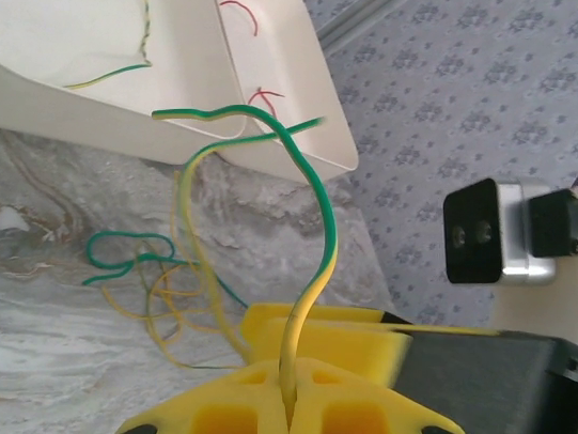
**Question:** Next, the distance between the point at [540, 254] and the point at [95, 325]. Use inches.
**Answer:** Somewhere around 11.0 in.

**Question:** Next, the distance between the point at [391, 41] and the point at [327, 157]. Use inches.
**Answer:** Somewhere around 13.2 in.

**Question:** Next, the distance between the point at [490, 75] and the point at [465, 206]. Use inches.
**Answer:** Somewhere around 25.6 in.

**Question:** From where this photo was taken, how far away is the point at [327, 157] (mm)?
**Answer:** I'd say 649 mm.

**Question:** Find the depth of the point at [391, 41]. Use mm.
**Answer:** Around 823 mm.

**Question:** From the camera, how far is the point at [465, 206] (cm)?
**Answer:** Close to 17.5 cm.

